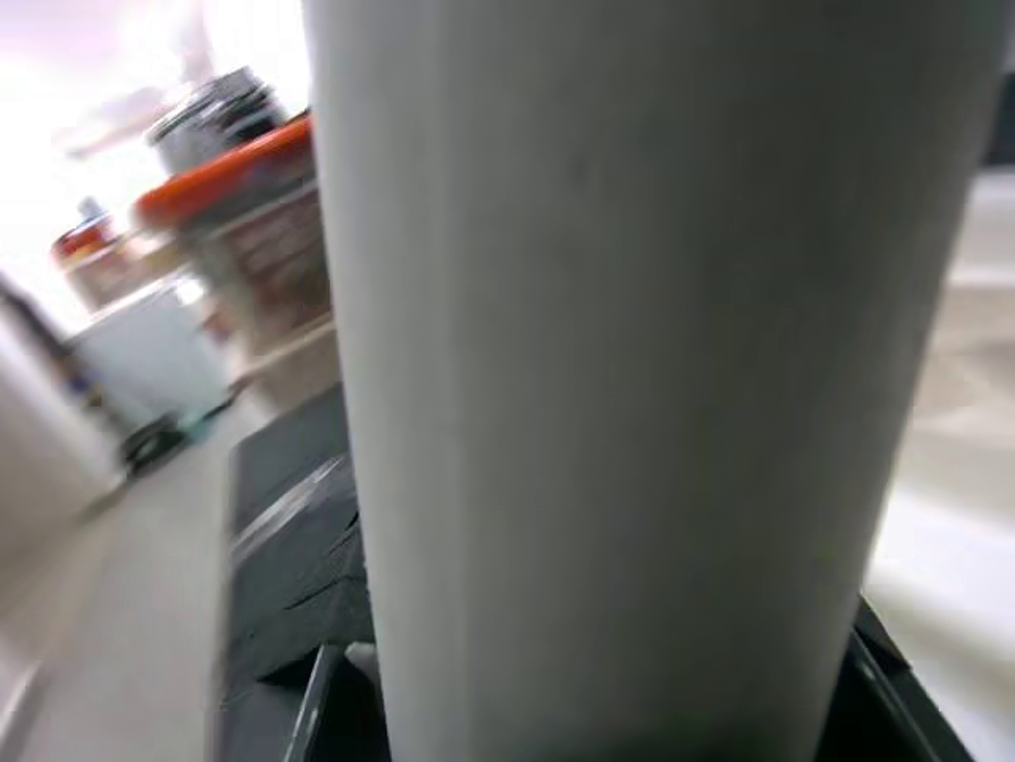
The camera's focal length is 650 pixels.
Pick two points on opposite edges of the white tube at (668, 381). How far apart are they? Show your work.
Physical size ~ 4.8 cm
Endpoints: (348, 381), (912, 381)
Apparent size = 912 - 348 = 564 px
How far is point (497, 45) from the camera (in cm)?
4.0
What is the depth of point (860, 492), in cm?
5.5
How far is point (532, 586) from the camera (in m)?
0.053
